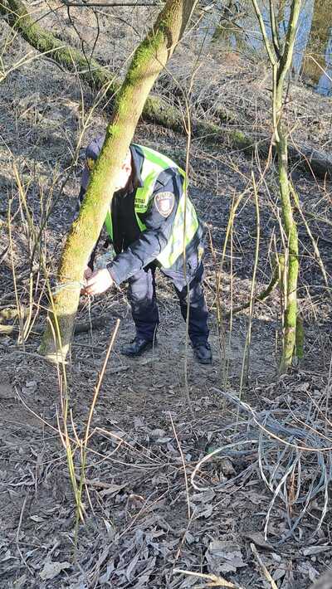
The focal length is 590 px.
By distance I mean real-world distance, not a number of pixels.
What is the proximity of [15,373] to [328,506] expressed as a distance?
2019 millimetres

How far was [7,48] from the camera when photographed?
335 inches

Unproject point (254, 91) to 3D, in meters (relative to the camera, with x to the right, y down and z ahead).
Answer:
(1.19, -2.74, 7.96)

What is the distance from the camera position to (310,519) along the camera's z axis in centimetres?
227

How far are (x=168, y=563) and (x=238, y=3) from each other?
7.86 meters

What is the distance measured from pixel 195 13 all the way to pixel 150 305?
5878 millimetres

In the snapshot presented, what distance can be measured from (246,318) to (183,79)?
4651mm

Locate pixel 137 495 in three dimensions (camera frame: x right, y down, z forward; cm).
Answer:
(-12, 86, 251)

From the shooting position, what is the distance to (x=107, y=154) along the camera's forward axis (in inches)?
119

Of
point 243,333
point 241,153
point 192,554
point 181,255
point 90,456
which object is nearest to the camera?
point 192,554

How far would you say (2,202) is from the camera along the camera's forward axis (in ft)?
22.4

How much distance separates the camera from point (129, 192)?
147 inches

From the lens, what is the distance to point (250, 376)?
12.9 feet

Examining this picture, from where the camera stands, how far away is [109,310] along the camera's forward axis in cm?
520

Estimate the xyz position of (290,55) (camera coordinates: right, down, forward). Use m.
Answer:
(0.62, -1.19, 2.94)

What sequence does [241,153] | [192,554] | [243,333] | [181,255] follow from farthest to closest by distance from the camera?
[241,153]
[243,333]
[181,255]
[192,554]

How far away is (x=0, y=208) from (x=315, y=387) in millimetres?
4551

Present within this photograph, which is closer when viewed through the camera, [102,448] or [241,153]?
[102,448]

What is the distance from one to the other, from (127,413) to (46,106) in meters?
6.16

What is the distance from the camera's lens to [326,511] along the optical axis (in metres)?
2.27

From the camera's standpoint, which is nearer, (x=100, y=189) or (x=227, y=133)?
(x=100, y=189)

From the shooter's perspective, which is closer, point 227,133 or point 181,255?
point 181,255

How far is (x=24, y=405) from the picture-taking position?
2.98 meters
